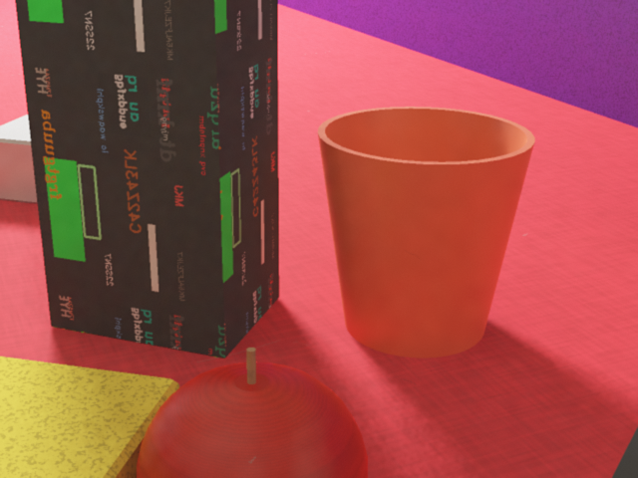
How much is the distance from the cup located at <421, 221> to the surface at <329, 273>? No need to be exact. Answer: around 12 cm
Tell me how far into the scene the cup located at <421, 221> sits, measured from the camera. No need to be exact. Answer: around 36 cm
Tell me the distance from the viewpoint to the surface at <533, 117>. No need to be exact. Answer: around 78 cm
